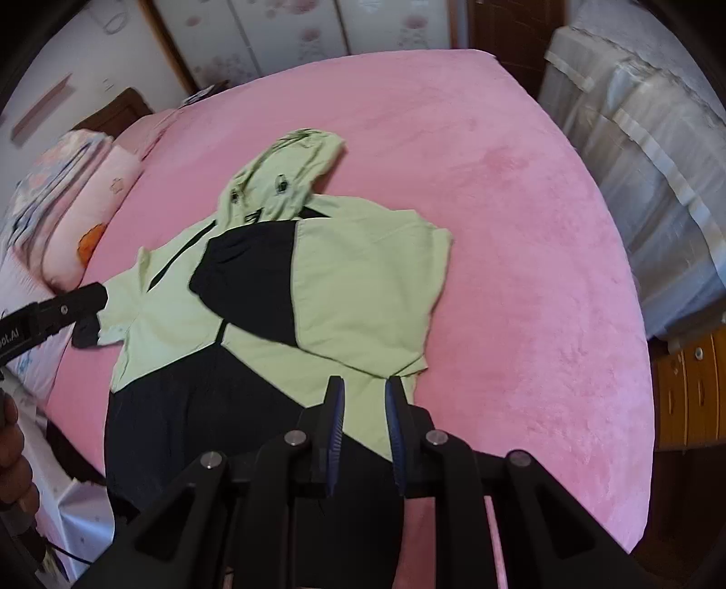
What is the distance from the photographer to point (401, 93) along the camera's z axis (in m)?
0.58

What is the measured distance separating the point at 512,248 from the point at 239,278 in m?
0.39

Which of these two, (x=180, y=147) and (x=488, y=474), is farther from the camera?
(x=180, y=147)

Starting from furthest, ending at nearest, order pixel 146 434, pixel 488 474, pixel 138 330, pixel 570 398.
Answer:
pixel 138 330
pixel 146 434
pixel 570 398
pixel 488 474

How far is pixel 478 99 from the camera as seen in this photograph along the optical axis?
51.4 cm

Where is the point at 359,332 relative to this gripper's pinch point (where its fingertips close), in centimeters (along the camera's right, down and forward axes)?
(-0.6, -1.4, 18.8)

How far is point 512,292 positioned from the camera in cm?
30.8

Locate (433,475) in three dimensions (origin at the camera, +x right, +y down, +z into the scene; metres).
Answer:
(0.020, 0.046, 0.067)

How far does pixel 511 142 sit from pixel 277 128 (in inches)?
23.18

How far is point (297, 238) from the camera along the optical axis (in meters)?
0.40

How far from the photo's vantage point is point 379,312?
317mm

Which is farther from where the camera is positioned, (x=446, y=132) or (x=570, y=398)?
(x=446, y=132)

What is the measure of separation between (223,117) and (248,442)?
1137 millimetres

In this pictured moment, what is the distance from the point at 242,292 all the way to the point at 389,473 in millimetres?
311

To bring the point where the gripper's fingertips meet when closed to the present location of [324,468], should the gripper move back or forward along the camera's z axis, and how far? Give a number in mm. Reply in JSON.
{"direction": "back", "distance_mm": 60}

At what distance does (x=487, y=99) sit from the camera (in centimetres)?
51.0

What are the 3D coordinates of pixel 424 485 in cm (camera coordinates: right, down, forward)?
(1.7, 4.8, 6.5)

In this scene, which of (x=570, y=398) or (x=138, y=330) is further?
(x=138, y=330)

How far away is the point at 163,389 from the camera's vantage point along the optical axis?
1.109 ft

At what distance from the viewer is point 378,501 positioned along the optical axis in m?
0.24

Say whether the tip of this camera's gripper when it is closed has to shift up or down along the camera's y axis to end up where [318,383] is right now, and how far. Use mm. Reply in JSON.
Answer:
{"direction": "down", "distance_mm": 44}

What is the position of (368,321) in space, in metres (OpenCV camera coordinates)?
(0.006, 0.011, 0.318)

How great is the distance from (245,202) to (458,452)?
0.54m

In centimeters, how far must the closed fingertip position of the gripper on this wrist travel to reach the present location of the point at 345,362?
18.2

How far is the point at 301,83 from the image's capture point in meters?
0.78

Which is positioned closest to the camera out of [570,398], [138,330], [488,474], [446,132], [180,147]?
[488,474]

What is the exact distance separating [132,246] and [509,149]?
3.028 ft
